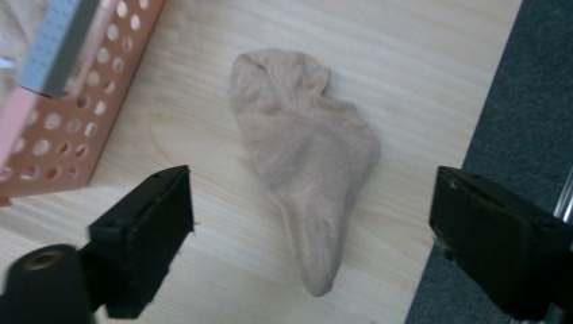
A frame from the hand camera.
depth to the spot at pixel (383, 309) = 7.8 inches
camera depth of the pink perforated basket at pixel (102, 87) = 7.1 inches
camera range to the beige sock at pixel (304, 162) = 8.0 inches
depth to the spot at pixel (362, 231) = 7.9 inches
